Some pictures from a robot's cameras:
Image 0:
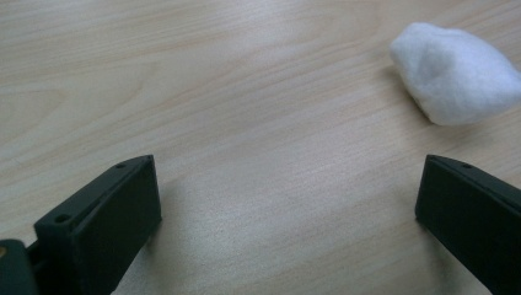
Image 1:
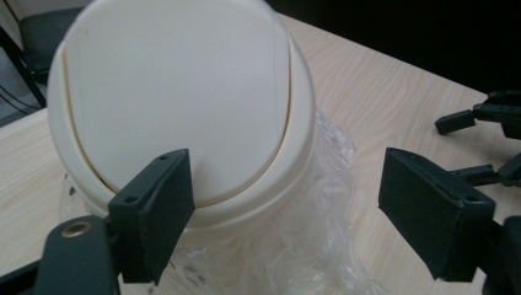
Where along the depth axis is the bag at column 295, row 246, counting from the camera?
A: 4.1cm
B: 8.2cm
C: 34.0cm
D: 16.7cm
D
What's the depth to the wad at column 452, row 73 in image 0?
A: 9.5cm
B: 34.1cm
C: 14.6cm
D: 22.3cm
A
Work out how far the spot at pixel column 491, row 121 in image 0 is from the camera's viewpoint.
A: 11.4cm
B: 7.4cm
A
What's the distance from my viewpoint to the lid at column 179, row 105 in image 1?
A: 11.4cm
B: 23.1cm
A
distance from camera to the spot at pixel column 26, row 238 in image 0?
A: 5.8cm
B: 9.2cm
B
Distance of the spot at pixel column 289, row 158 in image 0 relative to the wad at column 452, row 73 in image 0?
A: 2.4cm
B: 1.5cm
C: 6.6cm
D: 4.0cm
C
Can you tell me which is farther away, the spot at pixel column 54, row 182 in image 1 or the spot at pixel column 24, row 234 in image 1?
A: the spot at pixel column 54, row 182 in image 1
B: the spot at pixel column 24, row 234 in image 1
A
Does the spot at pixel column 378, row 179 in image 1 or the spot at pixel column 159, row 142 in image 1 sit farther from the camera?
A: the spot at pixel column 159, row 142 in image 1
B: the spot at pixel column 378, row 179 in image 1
B
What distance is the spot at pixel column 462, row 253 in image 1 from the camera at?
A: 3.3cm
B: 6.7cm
B
